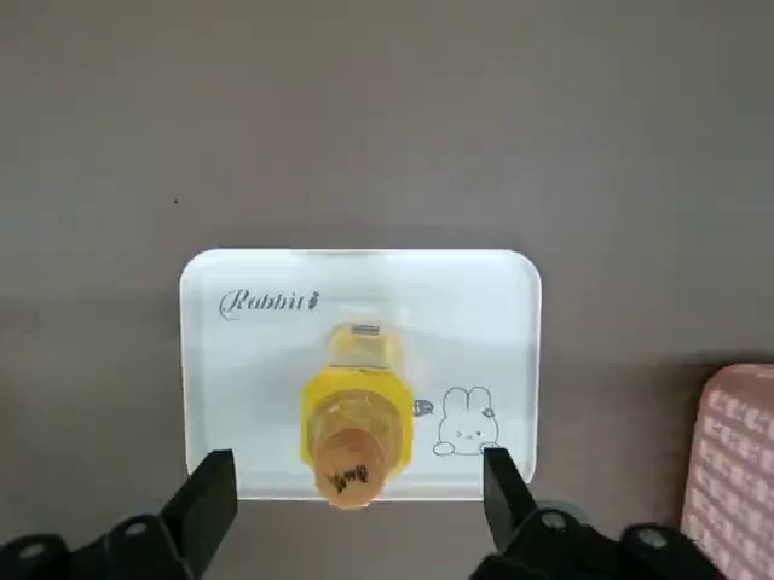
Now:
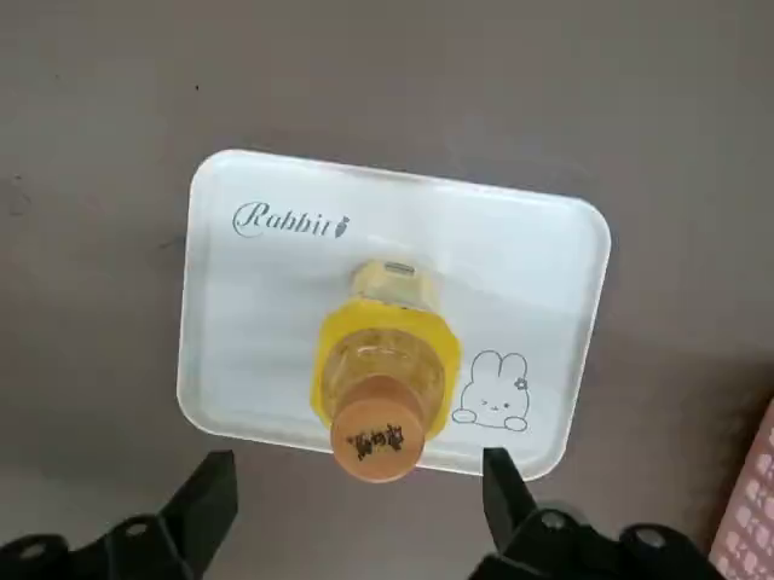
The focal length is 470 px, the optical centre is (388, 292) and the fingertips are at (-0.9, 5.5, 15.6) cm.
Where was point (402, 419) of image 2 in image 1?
[366, 460]
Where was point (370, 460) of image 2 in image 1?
[346, 493]
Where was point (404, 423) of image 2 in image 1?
[368, 462]
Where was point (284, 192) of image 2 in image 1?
[260, 278]
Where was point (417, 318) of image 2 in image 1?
[375, 378]
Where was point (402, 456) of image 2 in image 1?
[369, 487]
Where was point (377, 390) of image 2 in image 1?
[347, 439]
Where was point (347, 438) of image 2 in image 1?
[327, 476]
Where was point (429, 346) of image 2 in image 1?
[386, 399]
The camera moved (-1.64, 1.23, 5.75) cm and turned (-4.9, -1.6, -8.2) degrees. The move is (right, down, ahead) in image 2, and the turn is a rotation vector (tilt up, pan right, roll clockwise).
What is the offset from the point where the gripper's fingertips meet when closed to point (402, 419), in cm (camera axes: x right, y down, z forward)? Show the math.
In image 1: (366, 460)
Lens distortion: small
Corrected for the turn = (366, 460) rotated by (4.9, 1.6, 8.2) degrees = (359, 412)
Shift in x = 359 − 402 = -43 px
Pixels from centre = 359 − 388 = -29 px
Depth = (focal length × move right − pixels from centre × move ahead) / shift = (470 × (-1.64) − (-29) × 5.75) / (-43) = (-770.8 − (-166.75)) / (-43) = -604.05 / (-43) = 14.0 cm
Right of the camera = (x − centre x) × depth / focal length = (402 − 388) × 14.0 / 470 = 0.4 cm
Down from the camera = (y − centre y) × depth / focal length = (419 − 292) × 14.0 / 470 = 3.8 cm
From the fingertips = (right, down, depth) − fingertips = (0.4, 3.8, 14.0) − (-0.9, 5.5, 15.6) = (1.3, -1.7, -1.6) cm
Between the fingers? maybe
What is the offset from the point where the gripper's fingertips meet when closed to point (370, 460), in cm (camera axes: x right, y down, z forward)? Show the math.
In image 1: (346, 493)
Lens distortion: small
Corrected for the turn = (346, 493) rotated by (4.9, 1.6, 8.2) degrees = (336, 440)
Shift in x = 336 − 370 = -34 px
Pixels from centre = 336 − 388 = -52 px
Depth = (focal length × move right − pixels from centre × move ahead) / shift = (470 × (-1.64) − (-52) × 5.75) / (-34) = (-770.8 − (-299)) / (-34) = -471.8 / (-34) = 13.9 cm
Right of the camera = (x − centre x) × depth / focal length = (370 − 388) × 13.9 / 470 = -0.5 cm
Down from the camera = (y − centre y) × depth / focal length = (460 − 292) × 13.9 / 470 = 5.0 cm
From the fingertips = (right, down, depth) − fingertips = (-0.5, 5.0, 13.9) − (-0.9, 5.5, 15.6) = (0.4, -0.5, -1.7) cm
Between the fingers? yes
